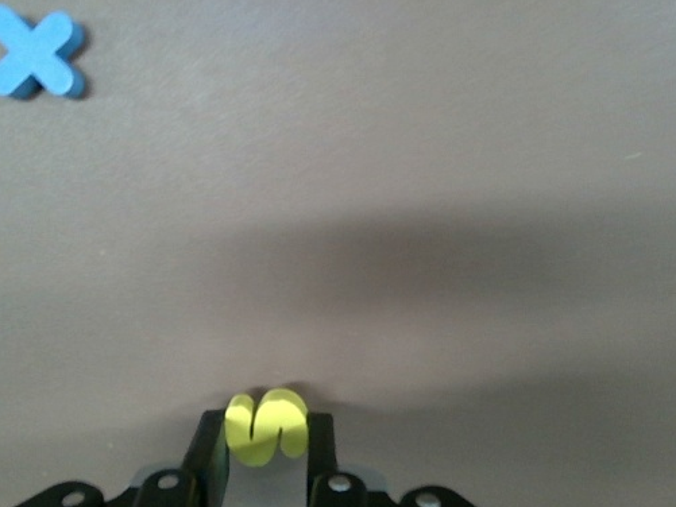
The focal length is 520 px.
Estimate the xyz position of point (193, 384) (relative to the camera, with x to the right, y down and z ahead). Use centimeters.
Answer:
(-4.7, 4.3, 16.6)

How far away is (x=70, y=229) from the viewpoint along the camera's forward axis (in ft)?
0.520

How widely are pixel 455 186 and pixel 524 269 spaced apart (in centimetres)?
3.3

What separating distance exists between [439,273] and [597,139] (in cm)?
6.0

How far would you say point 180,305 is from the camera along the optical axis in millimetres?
163

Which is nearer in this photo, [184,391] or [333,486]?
[333,486]

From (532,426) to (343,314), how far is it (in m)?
0.071

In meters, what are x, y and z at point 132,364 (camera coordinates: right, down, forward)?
(-0.067, 0.036, 0.165)

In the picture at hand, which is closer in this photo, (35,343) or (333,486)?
(333,486)

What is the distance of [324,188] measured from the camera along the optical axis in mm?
158

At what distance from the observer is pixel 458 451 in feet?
0.561

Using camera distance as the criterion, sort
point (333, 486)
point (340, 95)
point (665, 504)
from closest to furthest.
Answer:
point (333, 486) < point (340, 95) < point (665, 504)

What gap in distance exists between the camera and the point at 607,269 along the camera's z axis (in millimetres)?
163

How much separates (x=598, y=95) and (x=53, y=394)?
0.194 metres

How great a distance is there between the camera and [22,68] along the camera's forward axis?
0.470ft

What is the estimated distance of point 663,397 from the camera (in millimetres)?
170

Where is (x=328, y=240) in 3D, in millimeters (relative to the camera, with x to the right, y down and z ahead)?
(-3, -4, 160)

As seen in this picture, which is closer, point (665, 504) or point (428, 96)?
point (428, 96)

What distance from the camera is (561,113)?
0.156 metres

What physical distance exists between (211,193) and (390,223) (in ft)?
0.182

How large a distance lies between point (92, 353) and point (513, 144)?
14.7cm

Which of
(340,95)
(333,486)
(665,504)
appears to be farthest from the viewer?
(665,504)

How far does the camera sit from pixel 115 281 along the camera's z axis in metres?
0.161
